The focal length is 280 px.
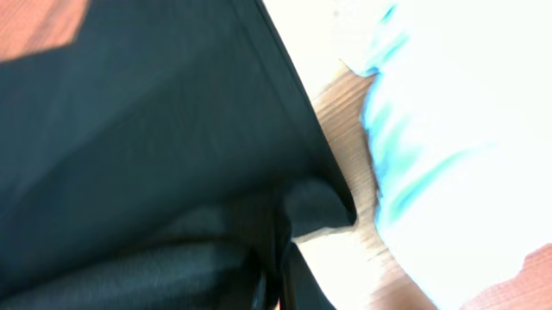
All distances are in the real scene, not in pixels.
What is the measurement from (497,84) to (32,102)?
382 mm

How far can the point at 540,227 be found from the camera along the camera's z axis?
0.210 metres

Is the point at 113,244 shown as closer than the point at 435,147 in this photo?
No

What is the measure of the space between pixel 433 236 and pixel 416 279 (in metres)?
0.043

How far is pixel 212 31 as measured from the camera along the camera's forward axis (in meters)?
0.216

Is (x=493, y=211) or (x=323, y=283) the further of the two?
(x=323, y=283)

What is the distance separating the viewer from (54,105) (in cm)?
25.1

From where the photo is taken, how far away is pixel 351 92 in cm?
21.5

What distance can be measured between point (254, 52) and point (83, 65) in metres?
0.150

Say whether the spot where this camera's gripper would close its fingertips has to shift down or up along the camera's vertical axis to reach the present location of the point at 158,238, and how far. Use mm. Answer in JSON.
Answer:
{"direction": "down", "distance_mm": 44}

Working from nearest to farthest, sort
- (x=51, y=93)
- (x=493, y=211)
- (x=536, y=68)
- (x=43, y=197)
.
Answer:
(x=536, y=68)
(x=493, y=211)
(x=51, y=93)
(x=43, y=197)

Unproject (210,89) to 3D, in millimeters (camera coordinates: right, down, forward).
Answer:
(-51, -52, 228)

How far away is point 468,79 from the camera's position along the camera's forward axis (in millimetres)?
196

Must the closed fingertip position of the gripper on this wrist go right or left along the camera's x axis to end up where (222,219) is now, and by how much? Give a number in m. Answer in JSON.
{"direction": "left", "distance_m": 0.044}

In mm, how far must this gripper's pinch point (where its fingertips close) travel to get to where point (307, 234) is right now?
158

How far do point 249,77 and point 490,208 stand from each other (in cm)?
21.3

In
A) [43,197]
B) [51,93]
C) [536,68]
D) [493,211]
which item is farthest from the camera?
[43,197]

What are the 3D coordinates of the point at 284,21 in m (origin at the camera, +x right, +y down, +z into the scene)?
(0.008, -0.100, 0.210)

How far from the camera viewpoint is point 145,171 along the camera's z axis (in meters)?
0.253

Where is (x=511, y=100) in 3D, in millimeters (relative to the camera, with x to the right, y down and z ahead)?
(166, -38, 194)

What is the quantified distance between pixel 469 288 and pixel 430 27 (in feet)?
0.703

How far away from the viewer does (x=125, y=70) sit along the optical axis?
23.4 centimetres

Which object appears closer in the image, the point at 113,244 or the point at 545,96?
the point at 545,96

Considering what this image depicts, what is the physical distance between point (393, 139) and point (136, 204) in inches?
9.12

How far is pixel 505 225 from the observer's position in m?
0.214

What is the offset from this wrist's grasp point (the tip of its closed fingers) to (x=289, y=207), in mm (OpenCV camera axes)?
(13, 10, 140)

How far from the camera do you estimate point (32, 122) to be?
258mm
